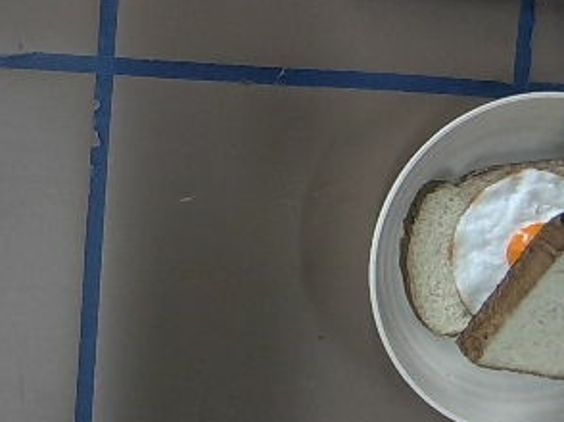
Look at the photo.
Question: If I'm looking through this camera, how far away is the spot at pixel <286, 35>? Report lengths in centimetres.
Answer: 50.7

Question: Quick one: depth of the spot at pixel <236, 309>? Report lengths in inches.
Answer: 20.7

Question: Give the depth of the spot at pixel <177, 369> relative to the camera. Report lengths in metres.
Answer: 0.525

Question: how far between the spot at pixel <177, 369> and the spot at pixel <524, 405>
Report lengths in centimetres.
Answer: 20.5

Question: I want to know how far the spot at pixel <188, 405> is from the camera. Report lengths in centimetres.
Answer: 52.9

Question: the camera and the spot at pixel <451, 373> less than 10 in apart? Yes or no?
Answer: no

